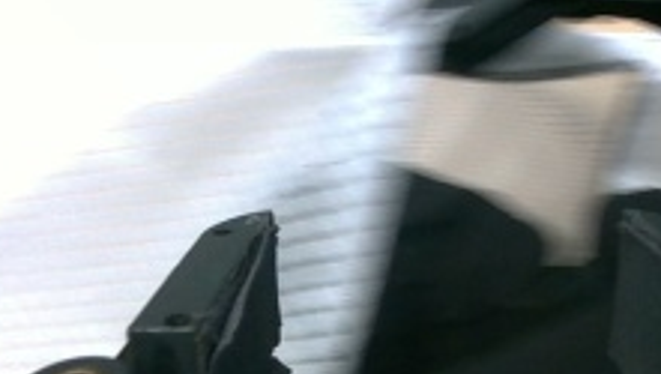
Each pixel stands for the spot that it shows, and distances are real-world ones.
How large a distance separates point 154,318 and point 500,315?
0.715 feet

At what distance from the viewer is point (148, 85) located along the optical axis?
375 millimetres

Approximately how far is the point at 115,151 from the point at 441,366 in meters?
0.20

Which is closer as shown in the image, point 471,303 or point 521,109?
point 471,303

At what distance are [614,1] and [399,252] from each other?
0.507ft

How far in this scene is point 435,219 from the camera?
11.80 inches

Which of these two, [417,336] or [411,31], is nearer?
[411,31]

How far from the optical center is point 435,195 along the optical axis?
308 millimetres

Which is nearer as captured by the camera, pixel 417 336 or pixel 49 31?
pixel 417 336

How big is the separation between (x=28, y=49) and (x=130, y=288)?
19.0 centimetres

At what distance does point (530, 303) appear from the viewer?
0.889 ft

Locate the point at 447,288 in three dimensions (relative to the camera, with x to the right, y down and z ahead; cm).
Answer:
(5.1, 4.4, 27.9)

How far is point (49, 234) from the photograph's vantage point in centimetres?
30.8

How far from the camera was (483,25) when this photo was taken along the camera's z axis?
0.18 m

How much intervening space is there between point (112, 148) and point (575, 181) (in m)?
0.23

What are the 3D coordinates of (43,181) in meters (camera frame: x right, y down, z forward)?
(-0.138, -0.002, 0.331)

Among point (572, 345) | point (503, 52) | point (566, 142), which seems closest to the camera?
point (503, 52)

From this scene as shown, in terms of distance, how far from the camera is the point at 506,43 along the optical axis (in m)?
0.18

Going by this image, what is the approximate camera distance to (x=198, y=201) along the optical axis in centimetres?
31.5

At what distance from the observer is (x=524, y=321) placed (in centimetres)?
26.5

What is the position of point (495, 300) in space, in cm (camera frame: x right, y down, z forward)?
(7.2, 4.9, 27.4)

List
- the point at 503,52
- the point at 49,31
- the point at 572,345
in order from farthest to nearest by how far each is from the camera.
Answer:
the point at 49,31 → the point at 572,345 → the point at 503,52

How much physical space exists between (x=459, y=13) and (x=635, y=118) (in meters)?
0.20
